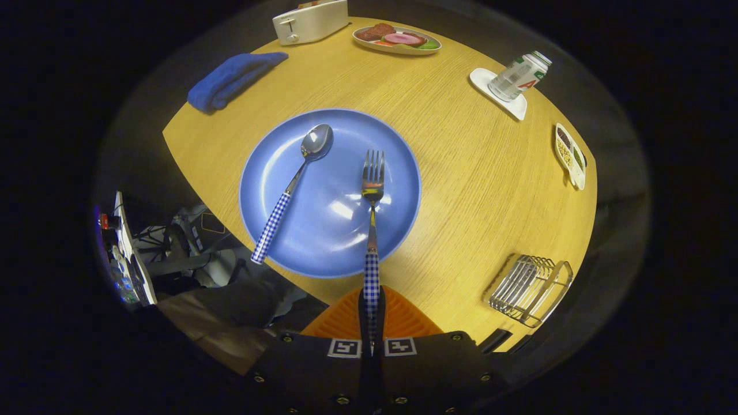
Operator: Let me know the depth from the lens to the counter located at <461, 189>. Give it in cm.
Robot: 22.7 cm
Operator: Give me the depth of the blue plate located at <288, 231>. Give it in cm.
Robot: 19.3 cm
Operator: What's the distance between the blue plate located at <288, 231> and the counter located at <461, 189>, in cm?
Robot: 21.9 cm
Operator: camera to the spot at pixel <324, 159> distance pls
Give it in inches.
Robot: 8.2 in
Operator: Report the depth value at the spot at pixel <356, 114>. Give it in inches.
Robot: 7.7 in
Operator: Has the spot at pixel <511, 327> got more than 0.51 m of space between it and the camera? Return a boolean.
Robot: False
